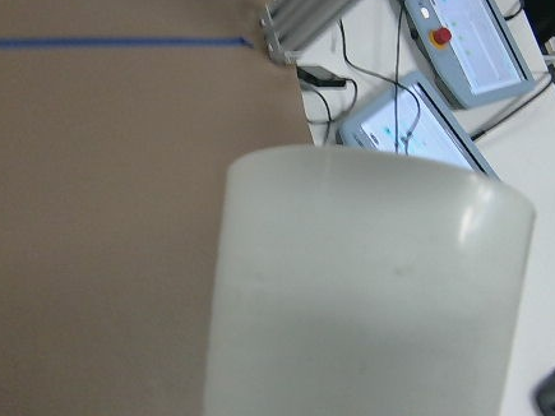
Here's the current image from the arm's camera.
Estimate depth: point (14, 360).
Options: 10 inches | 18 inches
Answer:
18 inches
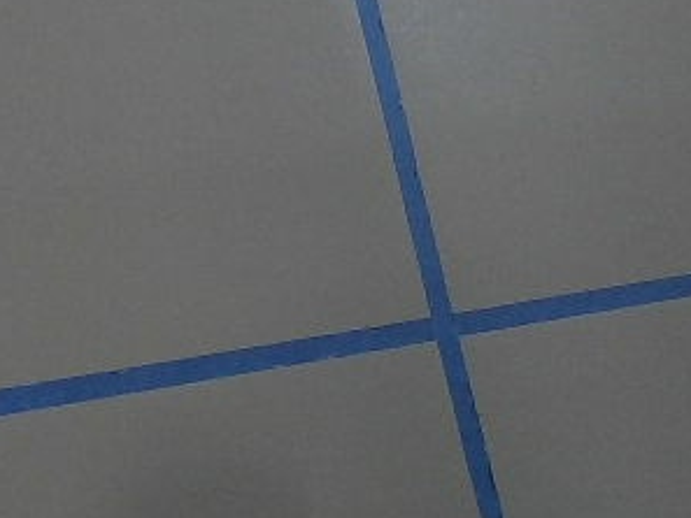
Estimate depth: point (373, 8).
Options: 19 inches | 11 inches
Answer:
19 inches
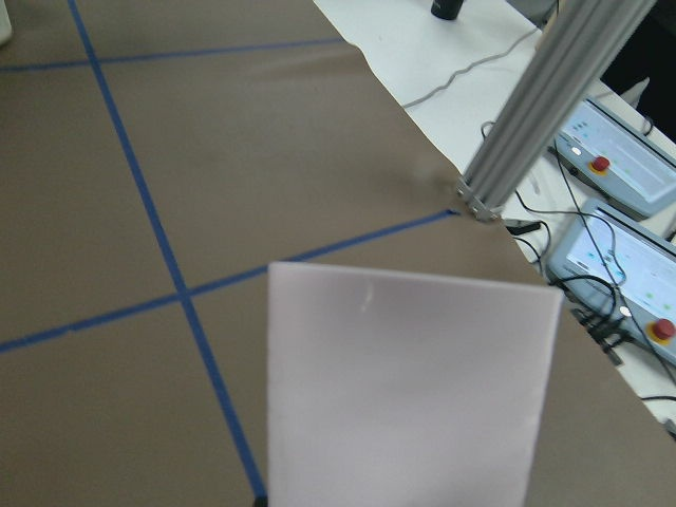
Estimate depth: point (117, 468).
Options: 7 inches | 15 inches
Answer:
15 inches
